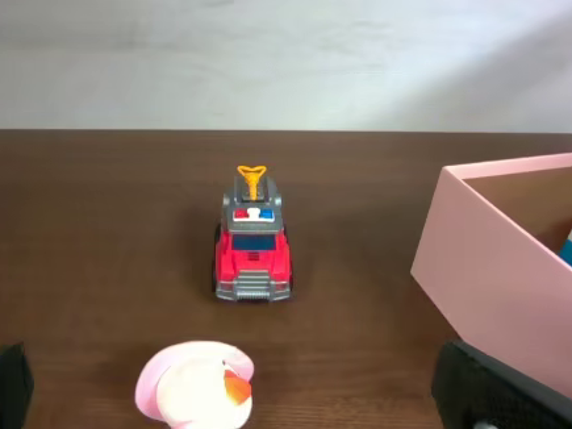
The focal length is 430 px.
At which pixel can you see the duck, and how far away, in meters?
(195, 387), 0.224 meters

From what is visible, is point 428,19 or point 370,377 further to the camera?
point 428,19

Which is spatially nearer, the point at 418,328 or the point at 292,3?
the point at 418,328

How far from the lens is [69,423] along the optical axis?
24.6 centimetres

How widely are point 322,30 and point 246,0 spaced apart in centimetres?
10.5

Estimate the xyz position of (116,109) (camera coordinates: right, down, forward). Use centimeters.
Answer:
(-24.6, -15.2, 59.4)

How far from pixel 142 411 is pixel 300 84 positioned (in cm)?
47.7

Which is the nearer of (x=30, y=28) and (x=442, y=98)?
(x=30, y=28)

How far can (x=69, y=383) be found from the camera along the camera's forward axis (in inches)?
10.55

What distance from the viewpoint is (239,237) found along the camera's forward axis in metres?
0.316

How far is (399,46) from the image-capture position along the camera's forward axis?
0.581 meters

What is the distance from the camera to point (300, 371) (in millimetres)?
293

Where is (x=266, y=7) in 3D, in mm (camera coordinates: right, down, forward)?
(-26, -262, 539)

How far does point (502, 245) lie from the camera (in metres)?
0.296

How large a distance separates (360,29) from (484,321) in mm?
404

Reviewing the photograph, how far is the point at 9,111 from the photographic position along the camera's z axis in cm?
58.2

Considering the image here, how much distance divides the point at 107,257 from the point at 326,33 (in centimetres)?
39.7

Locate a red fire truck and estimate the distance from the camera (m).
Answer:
[254,245], 0.320 m

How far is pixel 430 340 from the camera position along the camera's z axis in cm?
32.5
